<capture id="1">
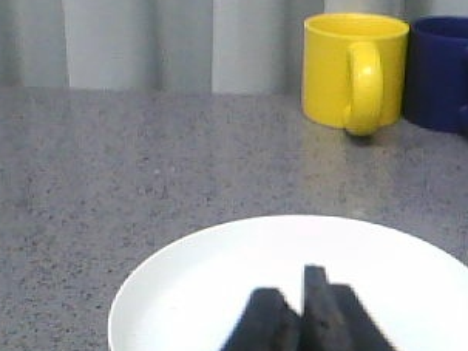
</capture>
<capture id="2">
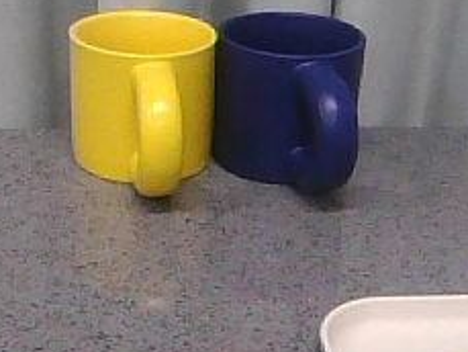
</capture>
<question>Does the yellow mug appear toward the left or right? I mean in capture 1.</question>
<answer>Right</answer>
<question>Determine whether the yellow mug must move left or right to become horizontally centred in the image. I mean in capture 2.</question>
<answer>Right</answer>
